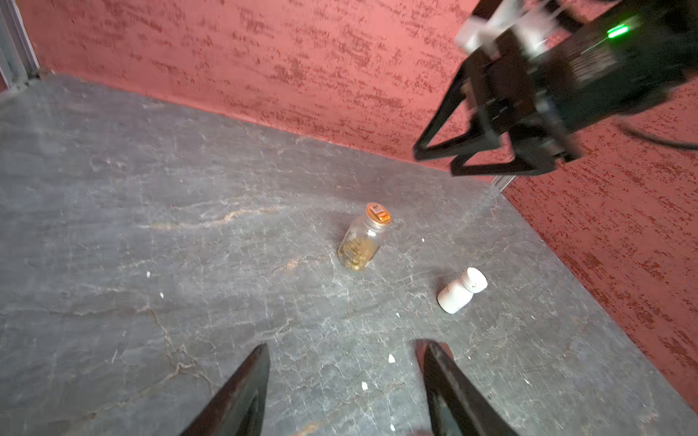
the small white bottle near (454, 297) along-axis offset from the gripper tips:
213 millimeters
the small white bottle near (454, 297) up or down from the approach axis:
down
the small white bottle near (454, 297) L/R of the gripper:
right
